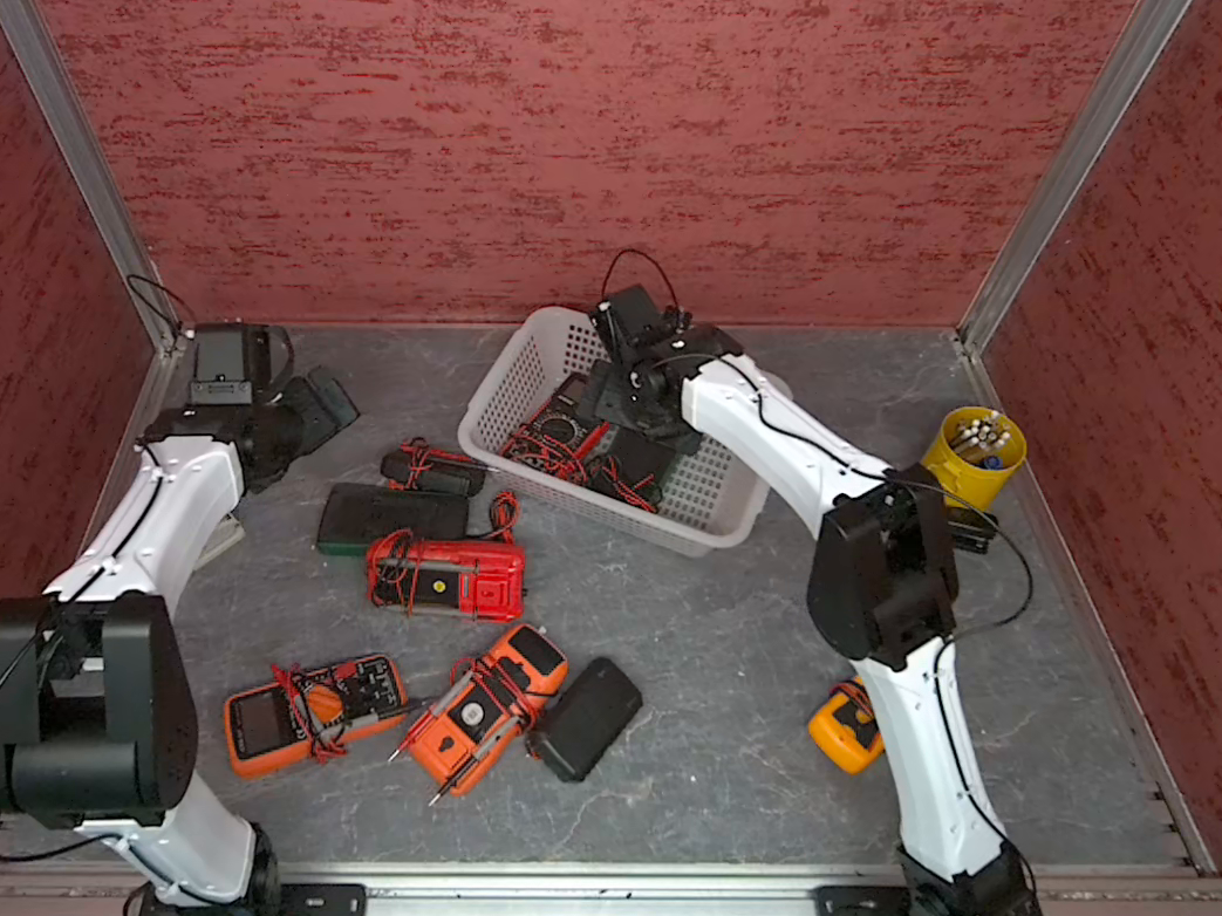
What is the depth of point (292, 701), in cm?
83.0
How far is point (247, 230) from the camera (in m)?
1.137
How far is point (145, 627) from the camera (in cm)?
45.7
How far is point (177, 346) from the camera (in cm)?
123.9
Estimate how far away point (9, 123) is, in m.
0.912
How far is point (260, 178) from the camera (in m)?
1.075
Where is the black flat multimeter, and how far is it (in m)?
(592, 711), 0.856 m
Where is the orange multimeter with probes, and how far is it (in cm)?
(486, 702), 84.5 cm
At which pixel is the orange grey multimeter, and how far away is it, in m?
(287, 722), 0.829 m
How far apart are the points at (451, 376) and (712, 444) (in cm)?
36.7
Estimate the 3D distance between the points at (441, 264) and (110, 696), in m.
0.817
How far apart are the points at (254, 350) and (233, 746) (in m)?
0.385
